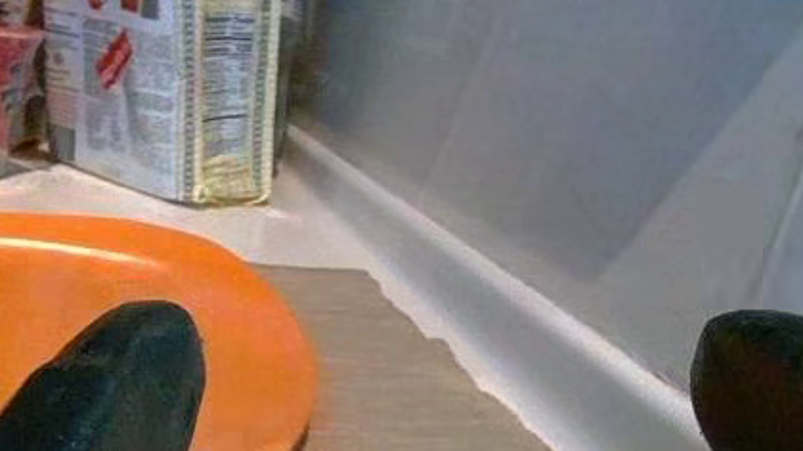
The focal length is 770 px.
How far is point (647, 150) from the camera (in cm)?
25.0
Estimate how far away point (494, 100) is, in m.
0.348
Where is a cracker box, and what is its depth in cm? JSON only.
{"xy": [178, 20], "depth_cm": 42.3}
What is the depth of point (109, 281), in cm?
28.7
